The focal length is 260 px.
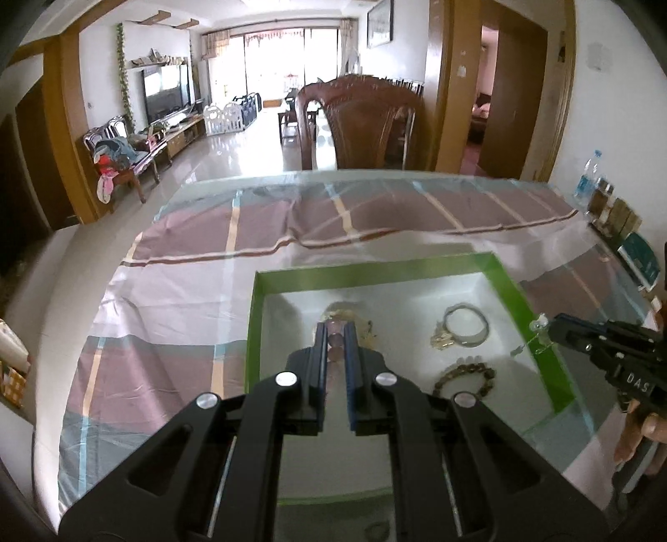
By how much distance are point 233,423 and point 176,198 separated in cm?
59.4

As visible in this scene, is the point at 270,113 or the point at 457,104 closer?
the point at 457,104

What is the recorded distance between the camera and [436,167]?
6.610 ft

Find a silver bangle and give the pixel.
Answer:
[465, 327]

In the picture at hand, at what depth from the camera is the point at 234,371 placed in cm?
23.6

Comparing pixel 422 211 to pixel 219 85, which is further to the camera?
pixel 219 85

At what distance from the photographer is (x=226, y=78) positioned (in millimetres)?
3995

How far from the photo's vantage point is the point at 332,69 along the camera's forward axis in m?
4.302

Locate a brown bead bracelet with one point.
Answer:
(465, 377)

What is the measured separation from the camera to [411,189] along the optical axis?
523 mm

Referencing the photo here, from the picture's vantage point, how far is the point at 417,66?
6.577 feet

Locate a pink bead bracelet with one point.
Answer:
(336, 340)

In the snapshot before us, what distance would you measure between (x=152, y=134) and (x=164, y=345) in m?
3.481

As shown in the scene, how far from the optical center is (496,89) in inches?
82.10

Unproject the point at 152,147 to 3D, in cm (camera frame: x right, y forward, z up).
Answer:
(-220.4, 229.2, 141.8)

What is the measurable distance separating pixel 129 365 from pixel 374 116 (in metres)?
0.922

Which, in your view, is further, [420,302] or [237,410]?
[420,302]

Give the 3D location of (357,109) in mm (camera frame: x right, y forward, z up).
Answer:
(81, 754, 526)

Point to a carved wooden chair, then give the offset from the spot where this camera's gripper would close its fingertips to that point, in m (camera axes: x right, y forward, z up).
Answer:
(363, 125), offset (0.101, 0.655, 0.511)

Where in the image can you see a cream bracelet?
(348,311)

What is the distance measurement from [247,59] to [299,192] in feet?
18.325

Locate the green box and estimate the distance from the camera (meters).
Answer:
(252, 325), 0.202 meters

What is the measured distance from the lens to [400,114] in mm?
760
